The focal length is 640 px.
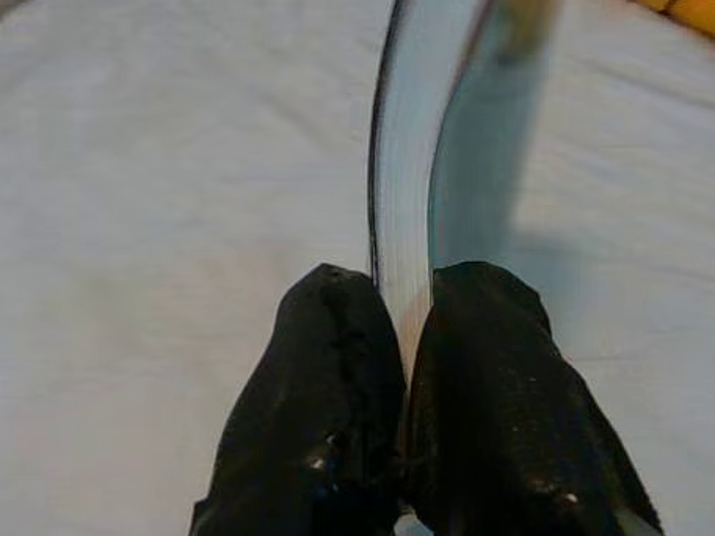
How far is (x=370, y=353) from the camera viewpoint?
0.236 feet

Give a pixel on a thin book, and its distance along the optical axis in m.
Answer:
(436, 90), 0.075 m

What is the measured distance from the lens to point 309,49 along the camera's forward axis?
58.9 cm

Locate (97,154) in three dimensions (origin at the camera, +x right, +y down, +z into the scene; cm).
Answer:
(-20.0, -8.8, 48.1)

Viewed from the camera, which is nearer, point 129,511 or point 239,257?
point 129,511

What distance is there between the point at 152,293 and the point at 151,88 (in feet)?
0.937

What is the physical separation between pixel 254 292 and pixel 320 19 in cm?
40.6

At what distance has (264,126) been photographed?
48.8 centimetres

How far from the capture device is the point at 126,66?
0.609m

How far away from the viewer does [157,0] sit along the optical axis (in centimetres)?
75.8

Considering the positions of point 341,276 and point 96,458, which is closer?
point 341,276

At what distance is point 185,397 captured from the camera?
0.974 feet

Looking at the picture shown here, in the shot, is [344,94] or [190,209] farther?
[344,94]

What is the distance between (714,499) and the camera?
0.784 ft

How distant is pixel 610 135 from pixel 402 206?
15.27 inches

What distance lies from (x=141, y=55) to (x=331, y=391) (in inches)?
25.28

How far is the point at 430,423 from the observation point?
0.072 m

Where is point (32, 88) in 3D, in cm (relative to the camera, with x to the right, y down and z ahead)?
(-31.4, -17.3, 59.4)
